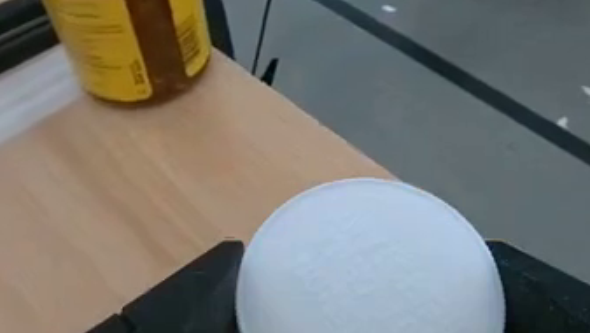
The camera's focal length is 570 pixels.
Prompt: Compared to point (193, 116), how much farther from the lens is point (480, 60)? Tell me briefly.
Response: Roughly 1.57m.

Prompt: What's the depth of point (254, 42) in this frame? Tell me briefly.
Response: 1.97m from the camera.

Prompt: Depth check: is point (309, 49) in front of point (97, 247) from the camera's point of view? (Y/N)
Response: N.

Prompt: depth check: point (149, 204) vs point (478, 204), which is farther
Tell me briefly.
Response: Point (478, 204) is further away.

